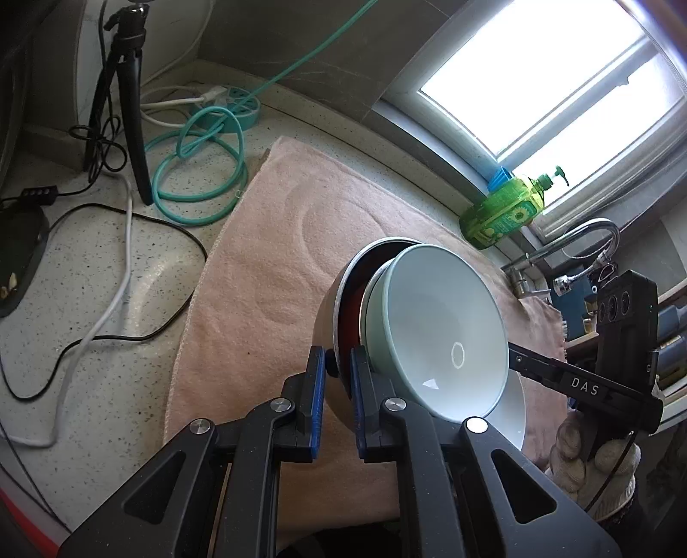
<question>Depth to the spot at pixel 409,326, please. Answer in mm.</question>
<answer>It's about 151 mm away.</answer>
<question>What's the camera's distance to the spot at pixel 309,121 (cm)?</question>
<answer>The camera is 42.0 cm from the spot at pixel 309,121.</answer>
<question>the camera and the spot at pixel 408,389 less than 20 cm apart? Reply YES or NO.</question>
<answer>YES.</answer>
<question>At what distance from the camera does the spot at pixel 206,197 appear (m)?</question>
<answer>Around 0.257 m.</answer>
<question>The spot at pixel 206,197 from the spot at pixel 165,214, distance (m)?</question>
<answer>Approximately 0.055 m.</answer>
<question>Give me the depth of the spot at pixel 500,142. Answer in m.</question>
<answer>Approximately 0.523 m.</answer>
